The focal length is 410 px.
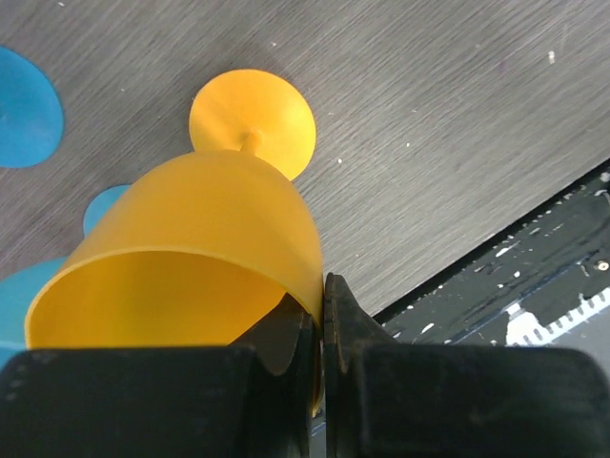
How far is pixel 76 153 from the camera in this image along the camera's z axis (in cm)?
27.6

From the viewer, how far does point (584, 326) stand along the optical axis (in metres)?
0.368

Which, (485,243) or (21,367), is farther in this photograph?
(485,243)

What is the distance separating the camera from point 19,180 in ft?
0.925

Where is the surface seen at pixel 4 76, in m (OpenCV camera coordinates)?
(-0.179, -0.091, 0.253)

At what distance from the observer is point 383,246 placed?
0.321 meters

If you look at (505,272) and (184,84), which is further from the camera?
(505,272)

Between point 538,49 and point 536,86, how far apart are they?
0.024 metres

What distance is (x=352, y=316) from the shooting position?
0.099 metres

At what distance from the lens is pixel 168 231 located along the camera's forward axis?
98 mm

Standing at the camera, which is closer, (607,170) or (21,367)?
(21,367)

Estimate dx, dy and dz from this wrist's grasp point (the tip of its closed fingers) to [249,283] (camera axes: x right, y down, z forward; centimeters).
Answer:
(-2.6, 0.3, 1.2)

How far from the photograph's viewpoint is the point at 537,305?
353mm

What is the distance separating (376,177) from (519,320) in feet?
0.641

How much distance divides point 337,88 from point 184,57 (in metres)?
0.097

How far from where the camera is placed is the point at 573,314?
36.0 centimetres

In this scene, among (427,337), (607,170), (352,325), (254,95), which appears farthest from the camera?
(427,337)

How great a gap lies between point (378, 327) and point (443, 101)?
0.227 metres

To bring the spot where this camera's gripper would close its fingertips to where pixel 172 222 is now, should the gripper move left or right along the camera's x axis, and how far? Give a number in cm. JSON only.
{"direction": "left", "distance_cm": 3.6}

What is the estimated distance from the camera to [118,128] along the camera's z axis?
10.68 inches

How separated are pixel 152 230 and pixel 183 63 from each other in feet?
0.634

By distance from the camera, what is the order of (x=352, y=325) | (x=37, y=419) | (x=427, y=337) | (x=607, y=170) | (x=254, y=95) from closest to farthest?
1. (x=37, y=419)
2. (x=352, y=325)
3. (x=254, y=95)
4. (x=607, y=170)
5. (x=427, y=337)

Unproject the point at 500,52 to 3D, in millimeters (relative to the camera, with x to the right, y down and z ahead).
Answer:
(130, -116, 264)

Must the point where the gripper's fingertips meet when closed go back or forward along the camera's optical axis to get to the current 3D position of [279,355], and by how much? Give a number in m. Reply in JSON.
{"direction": "back", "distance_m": 0.074}

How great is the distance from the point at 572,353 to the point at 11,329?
0.168m

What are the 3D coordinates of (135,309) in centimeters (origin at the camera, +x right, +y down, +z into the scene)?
(-5.7, 2.7, 14.2)

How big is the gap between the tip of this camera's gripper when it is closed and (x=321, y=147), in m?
0.155
